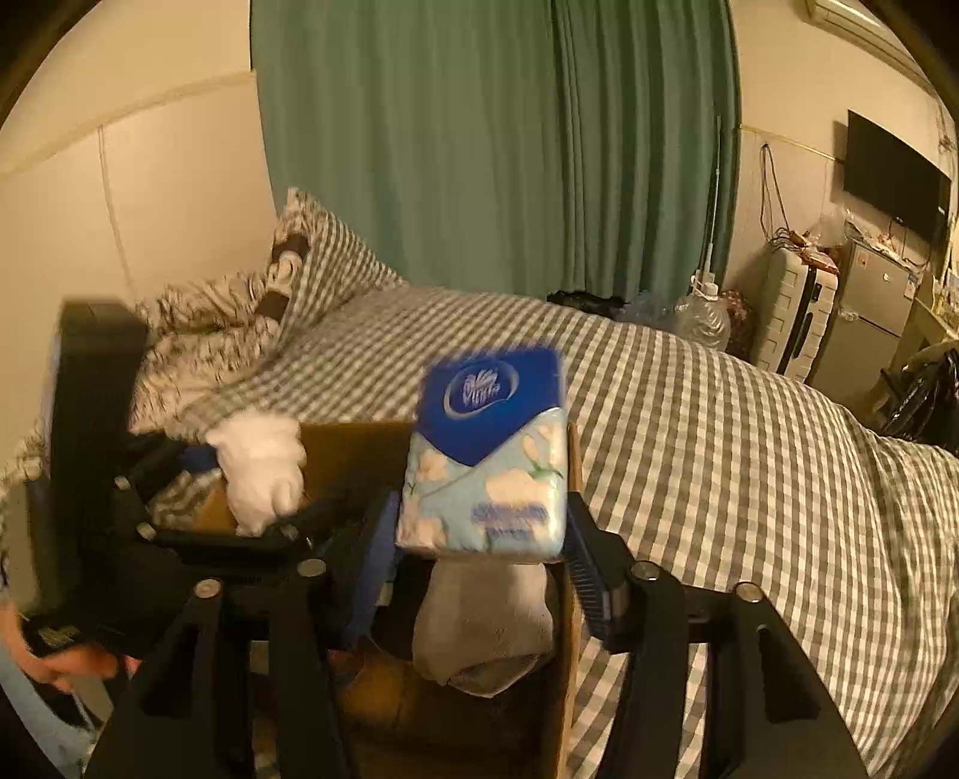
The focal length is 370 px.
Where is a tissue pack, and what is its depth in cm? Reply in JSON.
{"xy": [484, 488], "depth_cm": 10.4}
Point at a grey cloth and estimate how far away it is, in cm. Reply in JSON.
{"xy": [484, 620], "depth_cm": 12.1}
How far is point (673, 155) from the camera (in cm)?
136.0
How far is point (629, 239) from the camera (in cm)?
176.3
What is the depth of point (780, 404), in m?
0.299
